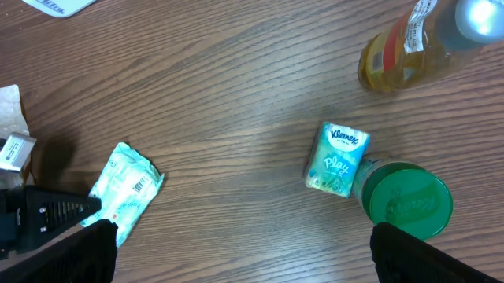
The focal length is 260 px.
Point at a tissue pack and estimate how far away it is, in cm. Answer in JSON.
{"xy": [340, 144], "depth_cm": 26.6}
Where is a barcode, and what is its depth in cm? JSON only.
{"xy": [376, 65], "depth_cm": 22.9}
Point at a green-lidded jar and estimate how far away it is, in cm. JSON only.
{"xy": [403, 195], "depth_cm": 21.4}
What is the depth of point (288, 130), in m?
0.30
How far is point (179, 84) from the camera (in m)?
0.32
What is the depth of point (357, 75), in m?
0.28
